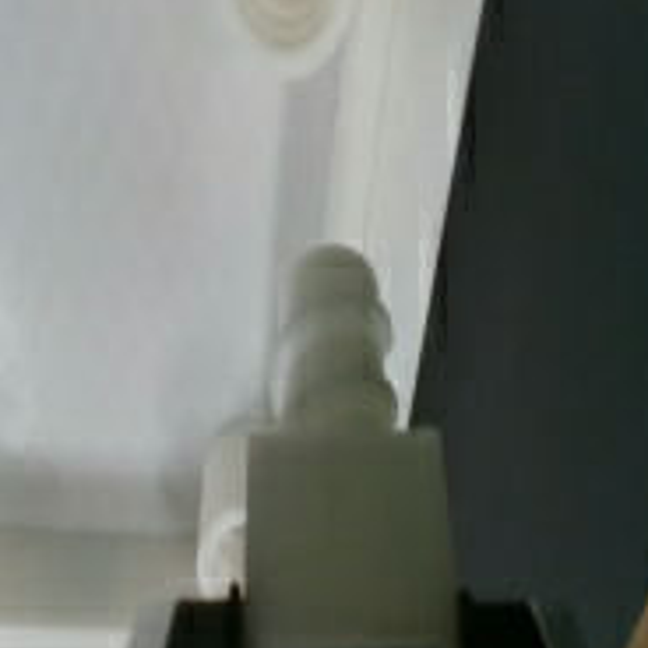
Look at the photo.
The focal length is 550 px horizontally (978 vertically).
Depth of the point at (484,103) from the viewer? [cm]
The point at (484,103) sits about 17.3 cm away.

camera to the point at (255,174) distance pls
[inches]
Maybe 6.7 in.

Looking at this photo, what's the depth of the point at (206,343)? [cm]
The camera is 18.8 cm from the point at (206,343).

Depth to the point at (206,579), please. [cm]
Roughly 18.7 cm.

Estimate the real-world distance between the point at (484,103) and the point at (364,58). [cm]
Somewhere around 5.0 cm.

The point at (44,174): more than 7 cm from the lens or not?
Yep.

